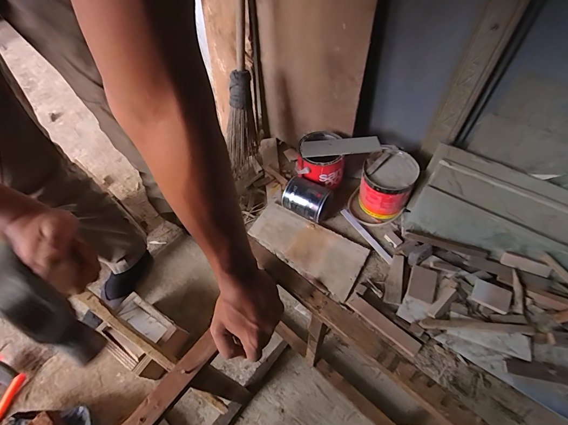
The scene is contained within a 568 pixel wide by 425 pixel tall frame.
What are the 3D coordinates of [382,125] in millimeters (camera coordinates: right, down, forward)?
(307, -270, 936)

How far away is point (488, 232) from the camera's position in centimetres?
79.7

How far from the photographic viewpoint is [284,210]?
964mm

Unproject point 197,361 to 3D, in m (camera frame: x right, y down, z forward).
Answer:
(-0.110, 0.189, 0.381)

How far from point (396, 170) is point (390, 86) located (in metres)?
0.239

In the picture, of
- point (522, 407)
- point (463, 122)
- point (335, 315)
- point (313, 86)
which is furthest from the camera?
point (313, 86)

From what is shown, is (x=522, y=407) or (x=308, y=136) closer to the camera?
(x=522, y=407)

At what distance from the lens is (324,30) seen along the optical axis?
805 millimetres

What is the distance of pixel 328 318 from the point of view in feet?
1.321

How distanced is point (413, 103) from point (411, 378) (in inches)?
28.09

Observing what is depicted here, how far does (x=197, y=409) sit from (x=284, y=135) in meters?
0.885

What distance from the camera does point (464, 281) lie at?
2.603 feet

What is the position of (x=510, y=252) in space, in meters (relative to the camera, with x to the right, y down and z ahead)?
(0.586, 0.103, 0.777)

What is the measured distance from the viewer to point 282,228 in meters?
0.923

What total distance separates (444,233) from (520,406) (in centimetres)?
42.2

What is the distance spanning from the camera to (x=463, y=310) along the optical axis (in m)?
0.757

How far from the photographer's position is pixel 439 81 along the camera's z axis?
74.6 cm

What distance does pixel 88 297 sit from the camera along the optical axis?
712 millimetres

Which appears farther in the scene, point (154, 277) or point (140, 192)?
point (140, 192)

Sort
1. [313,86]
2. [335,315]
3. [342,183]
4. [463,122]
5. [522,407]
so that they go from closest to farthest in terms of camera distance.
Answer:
[335,315] < [522,407] < [463,122] < [313,86] < [342,183]

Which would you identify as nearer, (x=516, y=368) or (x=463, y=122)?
(x=516, y=368)

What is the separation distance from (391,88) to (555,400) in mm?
834

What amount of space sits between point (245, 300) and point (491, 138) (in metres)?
0.765
